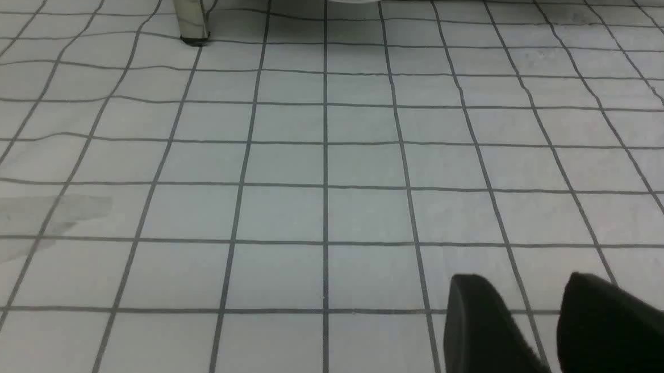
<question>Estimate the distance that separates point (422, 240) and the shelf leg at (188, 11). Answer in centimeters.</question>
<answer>25 centimeters</answer>
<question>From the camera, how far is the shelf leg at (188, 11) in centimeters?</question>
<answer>38 centimeters</answer>
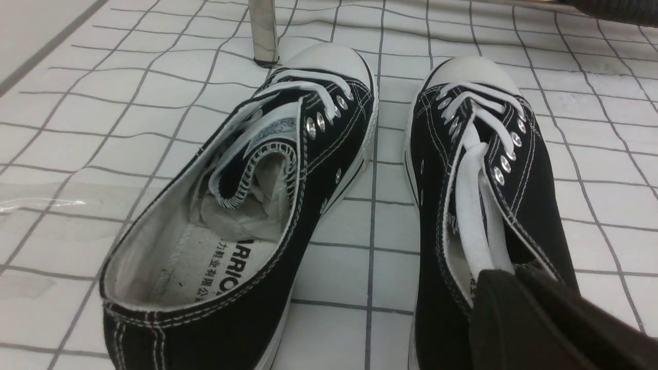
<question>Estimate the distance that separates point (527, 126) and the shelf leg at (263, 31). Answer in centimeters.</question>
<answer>23 centimeters</answer>
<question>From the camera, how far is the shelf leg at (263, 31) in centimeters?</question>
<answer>39 centimeters</answer>
